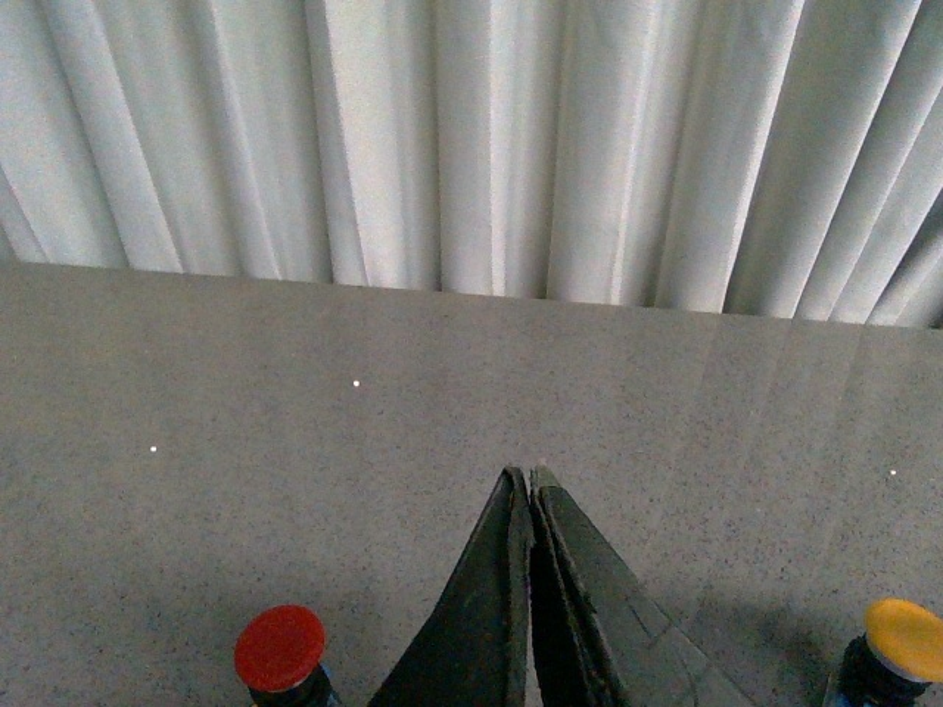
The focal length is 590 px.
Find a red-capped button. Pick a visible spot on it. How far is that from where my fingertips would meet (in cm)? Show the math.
Where the fingertips would meet: pixel (522, 486), depth ≈ 10.2 cm
Red-capped button: pixel (280, 651), depth ≈ 22.8 cm
Ahead = object depth − fingertip depth = 22.8 − 10.2 = 12.6 cm
Right of the fingertips ≈ -8.3 cm
Down from the fingertips ≈ 9.2 cm
Straight-line distance = √(ahead² + right² + down²) = √(12.6² + (-8.3)² + 9.2²) = 17.7 cm
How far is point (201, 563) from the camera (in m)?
0.36
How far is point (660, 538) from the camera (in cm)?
38.7
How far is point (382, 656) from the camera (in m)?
0.31
